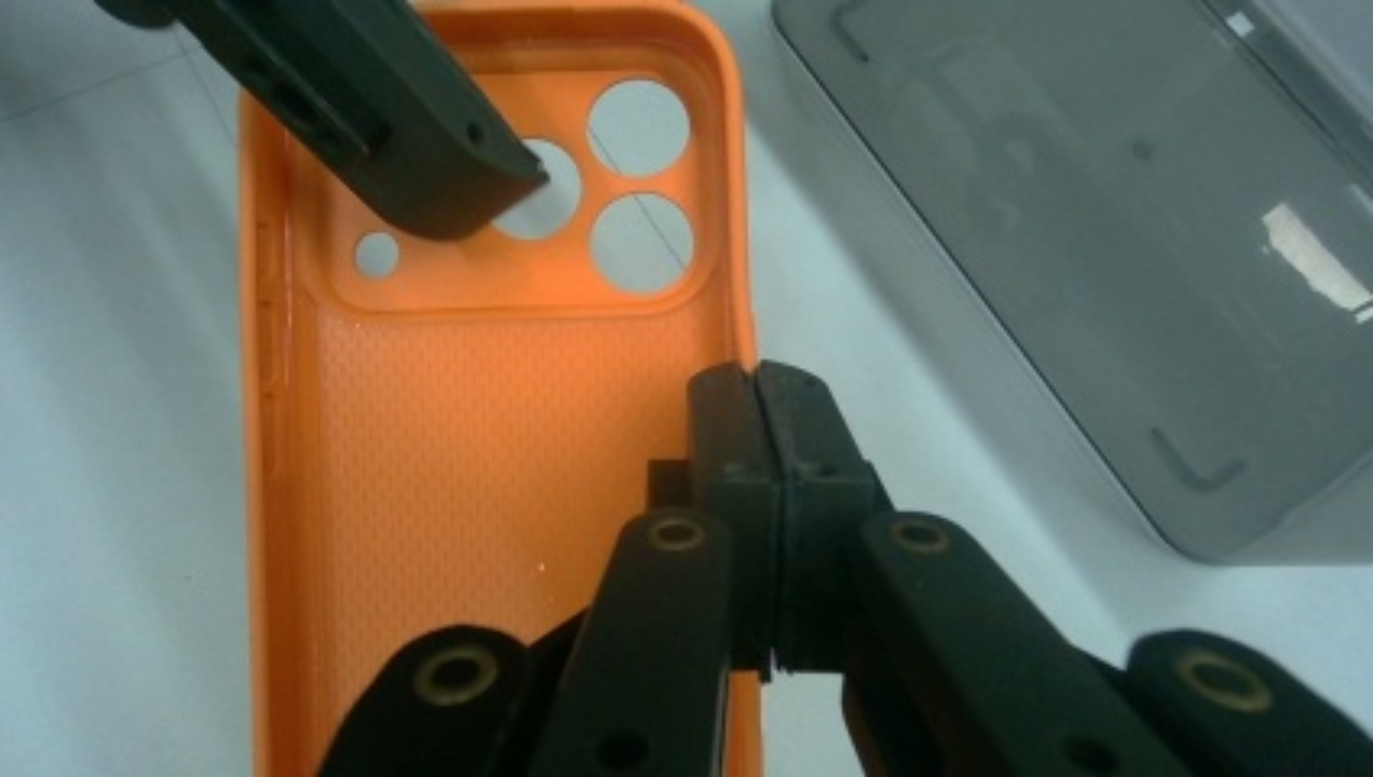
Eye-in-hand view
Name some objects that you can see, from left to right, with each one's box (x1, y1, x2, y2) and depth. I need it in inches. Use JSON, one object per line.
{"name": "orange phone case", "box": [243, 0, 755, 774], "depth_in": 4.4}
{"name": "gray plastic container", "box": [774, 0, 1373, 563], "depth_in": 8.8}

